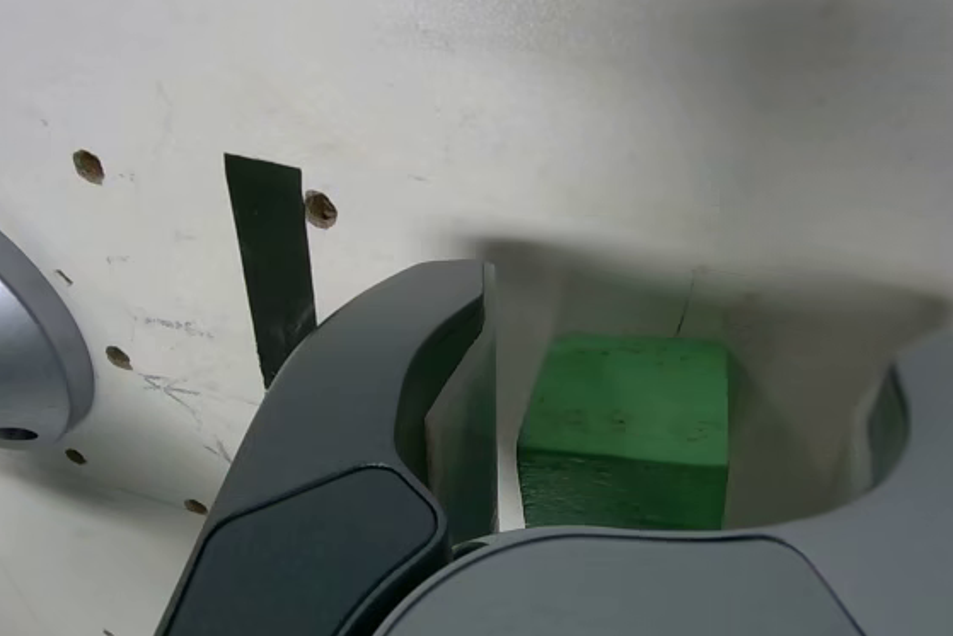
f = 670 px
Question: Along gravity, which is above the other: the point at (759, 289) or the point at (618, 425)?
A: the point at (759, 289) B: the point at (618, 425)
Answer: B

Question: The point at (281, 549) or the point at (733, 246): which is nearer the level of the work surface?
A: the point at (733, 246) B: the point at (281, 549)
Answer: A

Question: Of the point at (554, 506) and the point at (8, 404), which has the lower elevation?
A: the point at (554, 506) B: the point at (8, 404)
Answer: B

